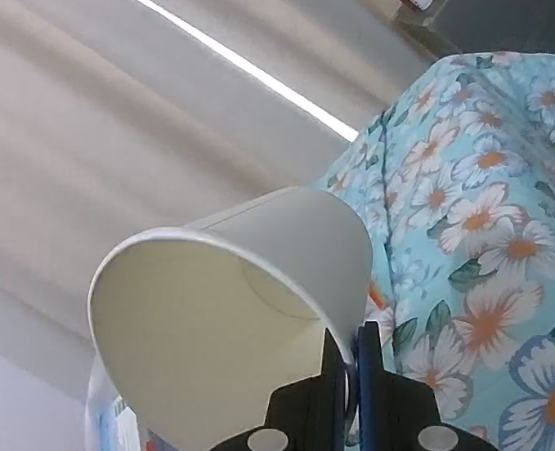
Q: does the spot at pixel x=509, y=40 sit further than 210 centimetres away from the lens
(yes/no)
A: no
Q: What distance separates the white paper cup at x=221, y=302 from the camera? No need to be exact.
A: 16 centimetres
Q: Is the spot at pixel x=551, y=115 at a shallower depth than the spot at pixel x=56, y=224? (yes/no)
A: yes
Q: Find the depth of the spot at pixel x=259, y=305. No need to be exact.
A: 17 centimetres
